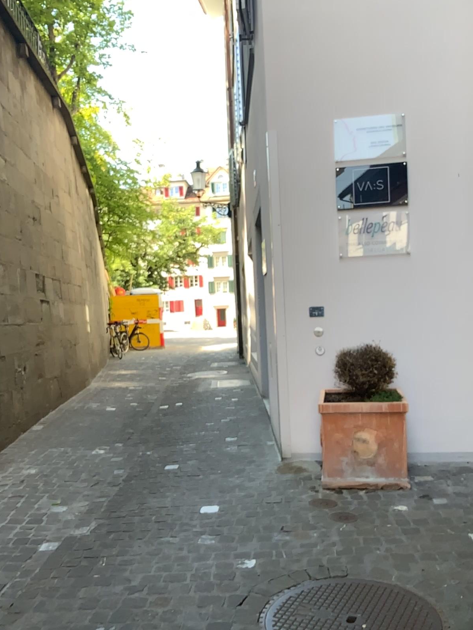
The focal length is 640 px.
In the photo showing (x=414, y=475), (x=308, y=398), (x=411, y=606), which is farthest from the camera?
(x=308, y=398)

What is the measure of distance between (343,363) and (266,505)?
103 centimetres

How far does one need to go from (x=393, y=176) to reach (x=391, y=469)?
2.07m

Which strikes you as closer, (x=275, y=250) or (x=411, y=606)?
(x=411, y=606)

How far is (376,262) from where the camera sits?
15.3 feet

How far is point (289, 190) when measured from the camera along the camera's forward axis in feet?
15.6

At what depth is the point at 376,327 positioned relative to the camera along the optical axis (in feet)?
15.3

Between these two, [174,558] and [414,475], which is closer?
[174,558]

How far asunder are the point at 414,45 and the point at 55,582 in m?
4.17

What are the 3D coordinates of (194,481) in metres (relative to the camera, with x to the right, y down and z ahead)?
(-0.29, 1.16, 4.43)

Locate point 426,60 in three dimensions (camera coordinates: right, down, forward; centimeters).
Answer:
(136, -182, 460)

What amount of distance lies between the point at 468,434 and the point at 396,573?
1.94 m

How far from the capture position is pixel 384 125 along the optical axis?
15.2 ft

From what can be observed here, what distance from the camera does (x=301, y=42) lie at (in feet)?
15.6

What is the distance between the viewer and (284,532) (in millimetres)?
3429

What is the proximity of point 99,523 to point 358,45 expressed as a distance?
12.2 feet

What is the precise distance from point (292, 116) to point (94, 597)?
11.5 feet

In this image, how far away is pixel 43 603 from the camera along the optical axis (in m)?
2.82

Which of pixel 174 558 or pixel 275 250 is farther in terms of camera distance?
pixel 275 250

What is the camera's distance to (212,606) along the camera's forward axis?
8.77 feet

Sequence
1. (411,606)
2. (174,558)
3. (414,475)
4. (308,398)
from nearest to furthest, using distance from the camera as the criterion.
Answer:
(411,606) < (174,558) < (414,475) < (308,398)

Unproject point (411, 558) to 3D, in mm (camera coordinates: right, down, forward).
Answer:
(832, 1159, 3017)

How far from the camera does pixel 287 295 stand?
475 cm
